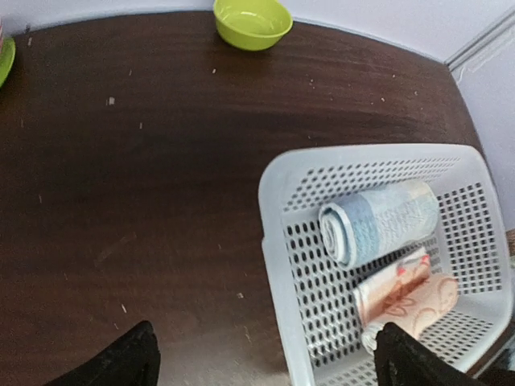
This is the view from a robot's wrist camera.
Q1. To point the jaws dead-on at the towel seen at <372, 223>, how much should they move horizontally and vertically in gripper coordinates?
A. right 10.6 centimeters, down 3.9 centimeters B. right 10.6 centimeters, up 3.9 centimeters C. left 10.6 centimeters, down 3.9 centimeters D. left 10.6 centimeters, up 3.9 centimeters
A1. A. right 10.6 centimeters, down 3.9 centimeters

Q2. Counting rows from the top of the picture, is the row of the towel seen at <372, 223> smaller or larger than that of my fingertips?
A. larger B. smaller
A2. B. smaller

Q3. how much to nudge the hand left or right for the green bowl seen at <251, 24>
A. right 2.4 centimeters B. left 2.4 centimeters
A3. B. left 2.4 centimeters

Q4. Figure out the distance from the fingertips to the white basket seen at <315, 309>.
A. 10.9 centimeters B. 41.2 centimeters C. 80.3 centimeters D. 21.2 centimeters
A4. D. 21.2 centimeters

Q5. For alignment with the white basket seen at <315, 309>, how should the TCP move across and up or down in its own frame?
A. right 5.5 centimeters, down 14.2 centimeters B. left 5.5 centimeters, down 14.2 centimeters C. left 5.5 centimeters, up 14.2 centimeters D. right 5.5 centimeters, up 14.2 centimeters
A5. A. right 5.5 centimeters, down 14.2 centimeters

